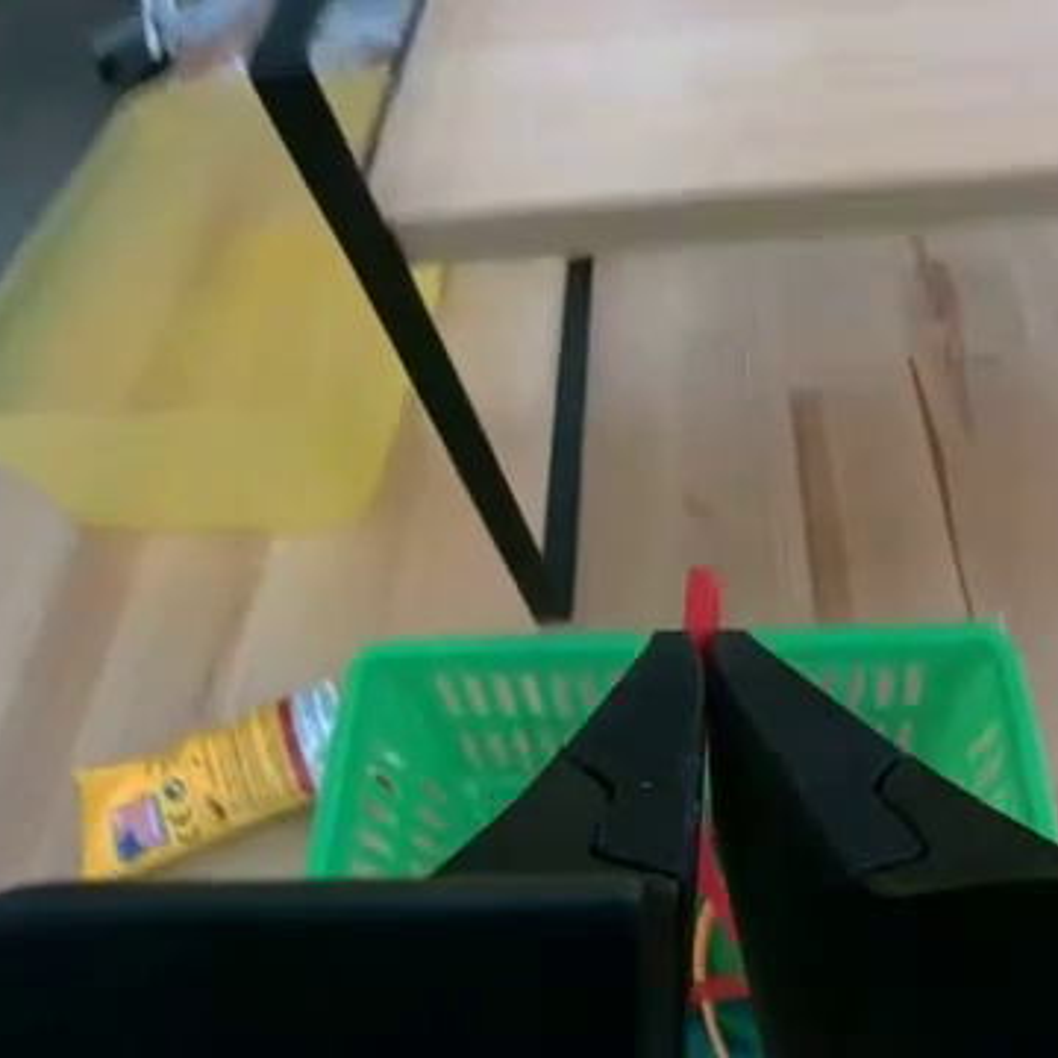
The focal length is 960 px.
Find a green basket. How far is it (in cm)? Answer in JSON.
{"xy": [462, 706], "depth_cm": 23.9}
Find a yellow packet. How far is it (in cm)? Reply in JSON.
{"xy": [168, 803], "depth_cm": 24.9}
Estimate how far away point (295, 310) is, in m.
0.39
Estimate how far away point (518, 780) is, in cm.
26.0
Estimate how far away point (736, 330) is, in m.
0.36
